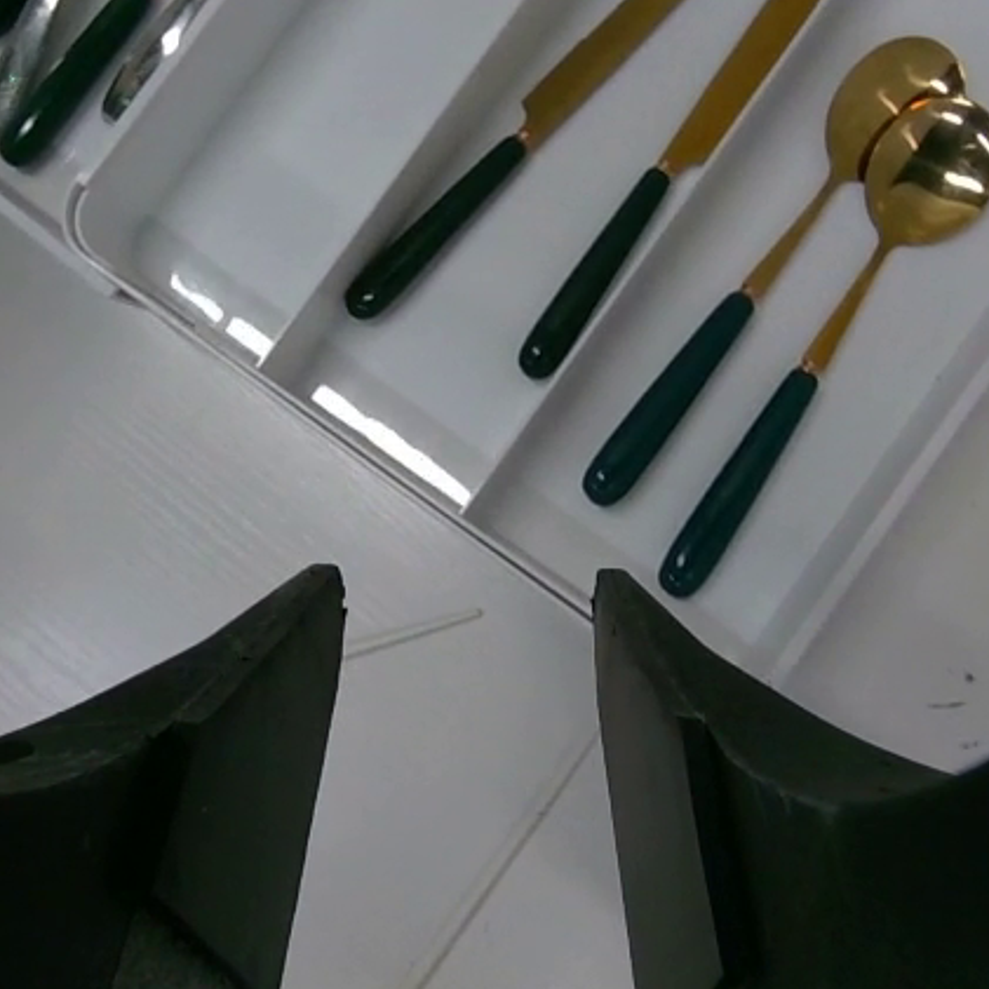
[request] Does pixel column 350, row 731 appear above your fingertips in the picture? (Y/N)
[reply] N.
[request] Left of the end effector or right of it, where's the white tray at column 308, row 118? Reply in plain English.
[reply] I'm going with left.
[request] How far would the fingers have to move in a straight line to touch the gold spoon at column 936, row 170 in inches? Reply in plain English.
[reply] It's 9.1 inches.
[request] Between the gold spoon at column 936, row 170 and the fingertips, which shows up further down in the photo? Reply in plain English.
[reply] The fingertips are further down in the photo.
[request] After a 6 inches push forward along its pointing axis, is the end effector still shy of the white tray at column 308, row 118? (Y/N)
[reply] Y.
